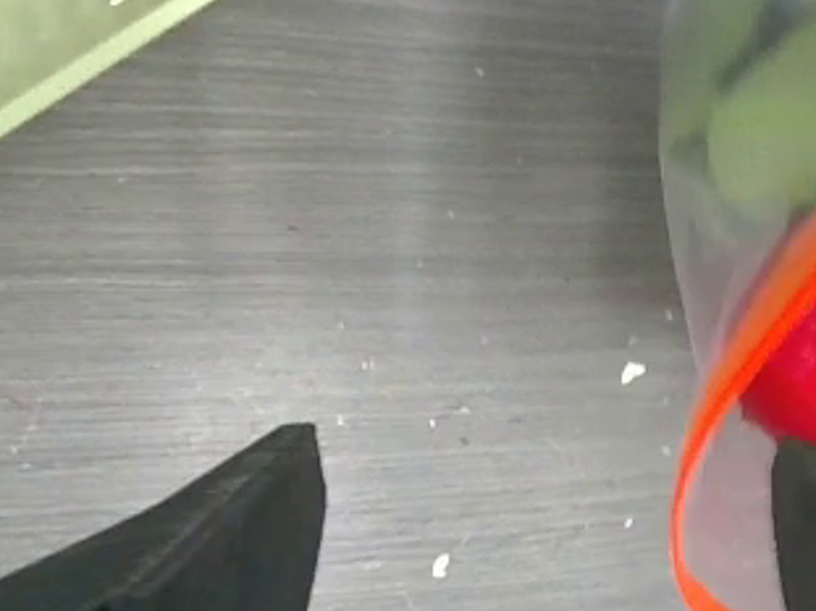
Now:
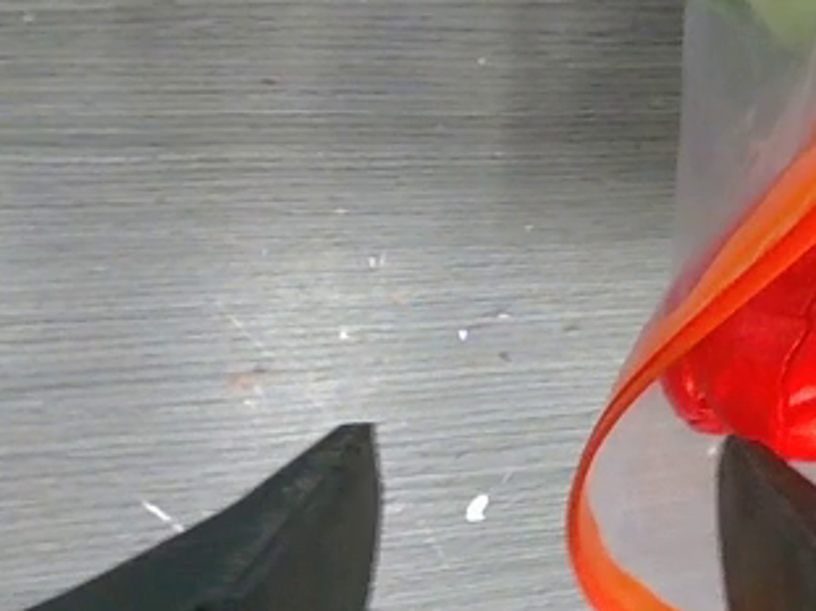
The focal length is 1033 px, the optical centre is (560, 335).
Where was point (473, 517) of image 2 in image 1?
[437, 574]
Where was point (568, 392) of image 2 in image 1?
[514, 471]
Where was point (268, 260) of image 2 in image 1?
[285, 362]
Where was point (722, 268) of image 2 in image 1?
moved
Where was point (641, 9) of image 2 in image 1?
[570, 179]
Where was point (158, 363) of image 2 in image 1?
[196, 440]
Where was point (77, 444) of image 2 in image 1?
[127, 504]
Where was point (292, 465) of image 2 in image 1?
on the gripper
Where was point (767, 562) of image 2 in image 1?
on the gripper
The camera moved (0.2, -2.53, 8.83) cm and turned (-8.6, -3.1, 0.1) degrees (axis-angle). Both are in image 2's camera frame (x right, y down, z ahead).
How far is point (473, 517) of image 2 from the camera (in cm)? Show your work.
Same point in image 1: (437, 574)
Lens distortion: small
With the camera's turn undone = (437, 574) rotated by (8.6, 3.1, -0.1) degrees = (496, 414)
Parallax in y = 414 - 517 = -103 px
Pixels from centre = 414 - 335 = 79 px
Depth = (focal length * move down - pixels from centre * move ahead) / parallax = (1033 * (-2.53) - 79 * 8.83) / (-103) = (-2613.49 - 697.57) / (-103) = -3311.06 / (-103) = 32.1 cm
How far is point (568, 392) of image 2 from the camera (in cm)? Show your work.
Same point in image 1: (514, 471)
Lens distortion: small
With the camera's turn undone = (514, 471) rotated by (8.6, 3.1, -0.1) degrees = (570, 315)
Parallax in y = 315 - 392 = -77 px
Pixels from centre = 315 - 335 = -20 px
Depth = (focal length * move down - pixels from centre * move ahead) / parallax = (1033 * (-2.53) - (-20) * 8.83) / (-77) = (-2613.49 - (-176.6)) / (-77) = -2436.89 / (-77) = 31.6 cm
